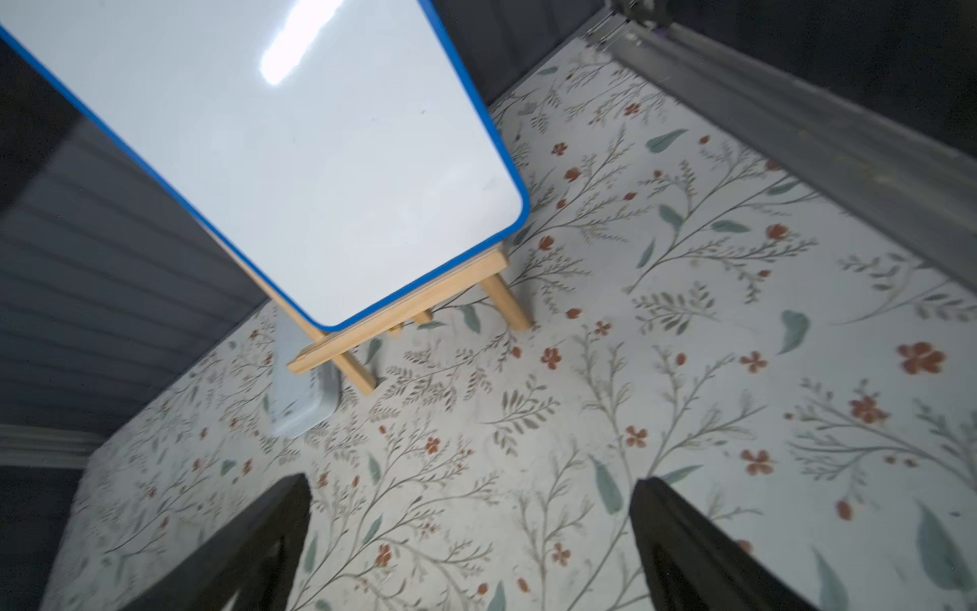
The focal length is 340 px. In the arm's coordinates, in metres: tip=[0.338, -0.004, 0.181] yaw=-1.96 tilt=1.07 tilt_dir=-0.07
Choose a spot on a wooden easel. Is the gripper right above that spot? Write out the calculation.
Wooden easel: at (415, 304)
Where the gripper would land: (607, 506)
Offset right in the image: about -0.103 m
Offset up in the image: about 0.126 m
Image right, in the arm's axes = (cos(yaw), sin(yaw)) = (cos(-1.96), sin(-1.96)) = (-0.379, -0.925)
Image up, in the arm's axes = (-sin(yaw), cos(yaw)) = (0.925, -0.379)
Move = offset right * image right + offset up * image up = -0.103 * (-0.379, -0.925) + 0.126 * (0.925, -0.379) = (0.156, 0.048) m
Target = tip + move = (0.338, -0.004) + (0.156, 0.048) = (0.494, 0.044) m
Length of the move = sqrt(0.156^2 + 0.048^2) = 0.163 m
Lined up (within 0.02 m)? 0.163 >= 0.02, so no
